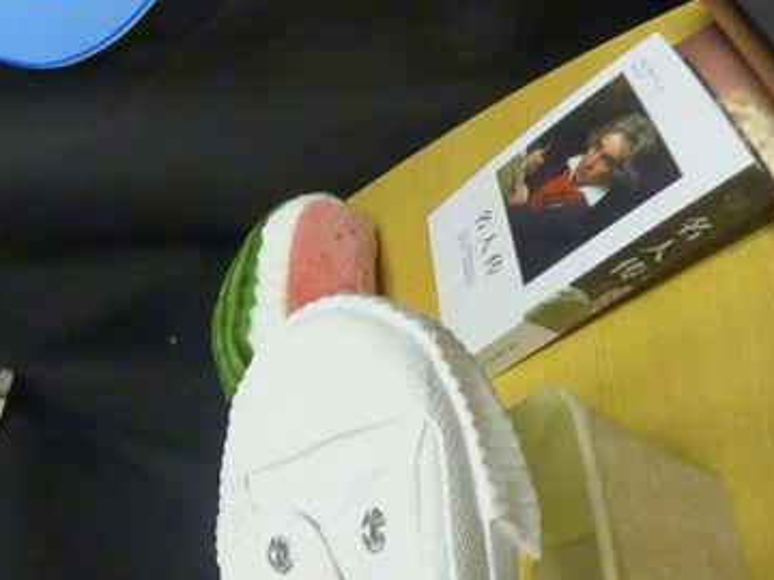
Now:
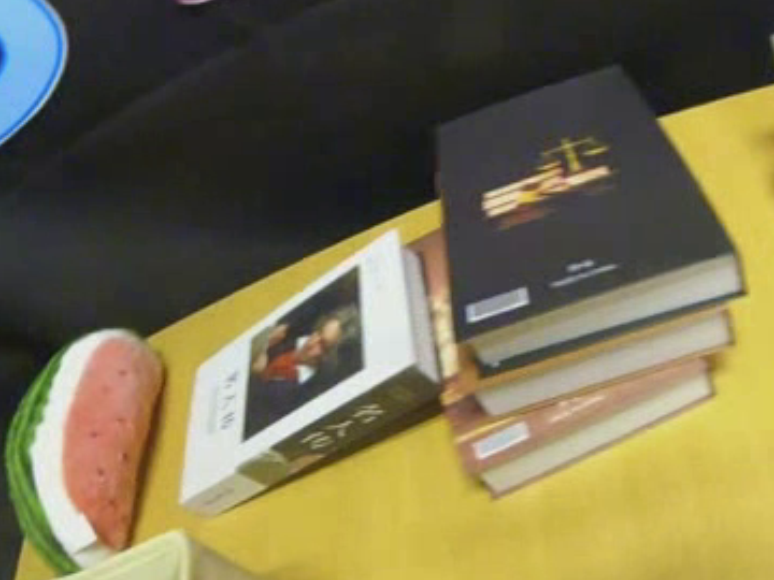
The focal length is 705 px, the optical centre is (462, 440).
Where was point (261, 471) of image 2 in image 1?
[554, 315]
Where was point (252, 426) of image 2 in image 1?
[533, 264]
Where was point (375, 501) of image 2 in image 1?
[705, 334]
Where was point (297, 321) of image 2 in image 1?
[559, 142]
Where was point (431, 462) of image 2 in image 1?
[768, 282]
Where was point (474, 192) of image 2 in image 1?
out of view
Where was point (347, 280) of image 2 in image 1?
[612, 90]
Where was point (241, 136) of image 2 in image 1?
out of view
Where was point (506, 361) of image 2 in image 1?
out of view
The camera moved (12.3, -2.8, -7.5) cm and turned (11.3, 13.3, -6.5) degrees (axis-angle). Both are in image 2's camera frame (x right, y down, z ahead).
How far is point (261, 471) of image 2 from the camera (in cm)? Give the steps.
In image 1: (554, 315)
Lens distortion: too large to triangulate
Depth by eye ≈ 54.7 cm
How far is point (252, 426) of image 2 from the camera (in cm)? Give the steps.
In image 1: (533, 264)
Lens distortion: too large to triangulate
Depth by eye ≈ 54.8 cm
